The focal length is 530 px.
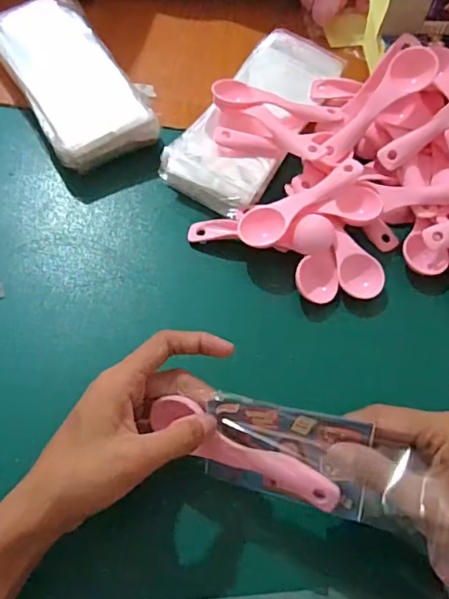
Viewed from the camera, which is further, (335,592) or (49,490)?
(335,592)

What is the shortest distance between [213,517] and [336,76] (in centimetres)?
38.2

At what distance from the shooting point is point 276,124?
0.429 m

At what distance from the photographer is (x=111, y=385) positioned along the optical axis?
0.290 meters

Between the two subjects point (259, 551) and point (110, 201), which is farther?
point (110, 201)

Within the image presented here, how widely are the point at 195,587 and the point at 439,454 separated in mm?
162

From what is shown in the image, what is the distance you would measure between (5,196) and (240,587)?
0.332 m

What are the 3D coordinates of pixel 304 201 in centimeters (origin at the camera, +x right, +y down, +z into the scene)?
(6.2, -7.6, 40.6)

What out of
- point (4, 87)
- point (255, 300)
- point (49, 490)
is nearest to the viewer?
point (49, 490)

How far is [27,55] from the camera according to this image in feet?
1.465

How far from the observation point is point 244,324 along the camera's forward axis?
410mm

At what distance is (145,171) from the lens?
45.3 cm

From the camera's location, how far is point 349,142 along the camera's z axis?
43.0 cm

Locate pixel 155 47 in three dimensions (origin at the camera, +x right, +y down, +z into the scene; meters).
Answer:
(-0.069, -0.253, 0.519)

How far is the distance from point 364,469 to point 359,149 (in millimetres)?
294

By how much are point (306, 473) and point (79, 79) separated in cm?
35.7

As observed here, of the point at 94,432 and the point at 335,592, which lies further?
the point at 335,592

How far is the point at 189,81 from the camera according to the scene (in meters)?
0.505

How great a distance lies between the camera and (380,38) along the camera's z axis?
437 millimetres

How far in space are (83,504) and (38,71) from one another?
35.2cm

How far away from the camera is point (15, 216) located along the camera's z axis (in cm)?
41.8

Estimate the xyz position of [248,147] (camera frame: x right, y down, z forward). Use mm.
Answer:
(19, -126, 431)

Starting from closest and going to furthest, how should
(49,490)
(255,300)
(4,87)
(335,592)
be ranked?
1. (49,490)
2. (335,592)
3. (255,300)
4. (4,87)
